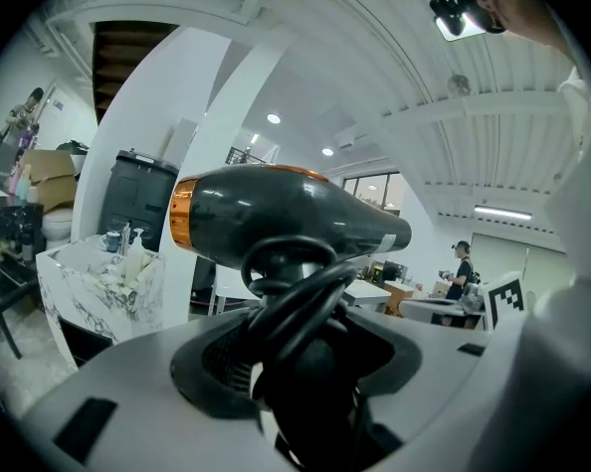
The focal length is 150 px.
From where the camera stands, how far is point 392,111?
132.9cm

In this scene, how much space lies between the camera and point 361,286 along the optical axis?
5.291 ft

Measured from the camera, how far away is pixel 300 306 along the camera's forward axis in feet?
0.27

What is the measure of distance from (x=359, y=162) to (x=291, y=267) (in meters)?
6.97

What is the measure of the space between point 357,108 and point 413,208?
4503 mm

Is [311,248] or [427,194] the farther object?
[427,194]

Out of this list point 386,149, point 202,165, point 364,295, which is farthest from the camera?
point 386,149

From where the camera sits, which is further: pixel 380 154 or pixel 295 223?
pixel 380 154

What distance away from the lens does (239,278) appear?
32.27 inches

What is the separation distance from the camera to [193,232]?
0.308ft

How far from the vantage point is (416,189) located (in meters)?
2.62

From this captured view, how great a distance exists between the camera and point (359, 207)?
4.46 inches

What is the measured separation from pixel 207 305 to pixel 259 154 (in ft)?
22.77

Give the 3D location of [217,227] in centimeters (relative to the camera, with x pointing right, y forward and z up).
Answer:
(-5.1, 9.2, 0.6)

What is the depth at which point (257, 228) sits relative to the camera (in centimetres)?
9.4

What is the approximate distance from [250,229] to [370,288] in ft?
6.23

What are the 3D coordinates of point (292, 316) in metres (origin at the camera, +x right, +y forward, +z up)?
(-0.002, 0.081, -0.046)

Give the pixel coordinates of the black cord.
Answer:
(306, 285)
